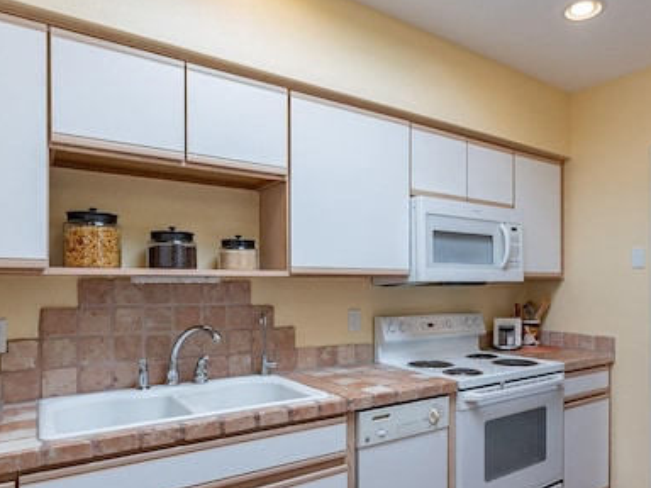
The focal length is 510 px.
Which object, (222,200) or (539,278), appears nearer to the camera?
(222,200)

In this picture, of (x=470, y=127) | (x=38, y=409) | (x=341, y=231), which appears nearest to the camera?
(x=38, y=409)

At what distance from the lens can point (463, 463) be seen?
1.94 meters

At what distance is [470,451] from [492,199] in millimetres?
1283

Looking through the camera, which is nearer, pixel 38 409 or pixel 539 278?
pixel 38 409

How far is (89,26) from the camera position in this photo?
169 cm

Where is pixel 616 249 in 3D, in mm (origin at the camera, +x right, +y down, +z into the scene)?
(1601, 30, 2599)

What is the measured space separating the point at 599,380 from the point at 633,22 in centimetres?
175

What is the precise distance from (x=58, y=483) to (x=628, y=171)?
110 inches

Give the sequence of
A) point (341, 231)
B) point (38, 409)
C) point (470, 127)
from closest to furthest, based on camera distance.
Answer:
point (38, 409) < point (341, 231) < point (470, 127)

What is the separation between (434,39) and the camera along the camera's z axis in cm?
238

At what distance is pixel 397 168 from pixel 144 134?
1.01 meters

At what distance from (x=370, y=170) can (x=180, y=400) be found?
3.81 ft

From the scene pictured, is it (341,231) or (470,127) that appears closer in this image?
(341,231)

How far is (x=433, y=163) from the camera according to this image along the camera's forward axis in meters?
2.37

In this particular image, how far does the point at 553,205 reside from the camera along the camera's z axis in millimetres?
2848

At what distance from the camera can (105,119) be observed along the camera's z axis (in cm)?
170

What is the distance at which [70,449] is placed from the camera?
1311 millimetres

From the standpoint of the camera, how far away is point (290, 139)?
6.56ft

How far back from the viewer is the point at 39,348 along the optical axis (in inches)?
72.7

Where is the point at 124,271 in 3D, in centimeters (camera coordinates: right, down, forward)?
(-61, 10, 170)

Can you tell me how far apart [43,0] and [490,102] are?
1868mm

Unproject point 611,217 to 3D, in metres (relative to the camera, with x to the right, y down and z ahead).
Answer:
(1.59, -0.15, 2.64)
